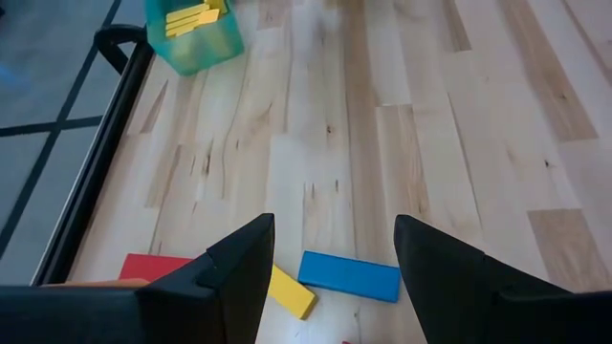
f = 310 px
**Question:** Someone meant to say 'the left one' of the red block at (145, 267) and the yellow block at (290, 292), as the camera sees them, but said 'the right one' by mistake. Which did they intend, the red block at (145, 267) or the yellow block at (290, 292)?
**Answer:** the red block

**Question:** Which side of the red block at (145, 267), right or left as the camera sees it, would you poke so that it slides farther from the yellow block at (290, 292)?
**Answer:** right

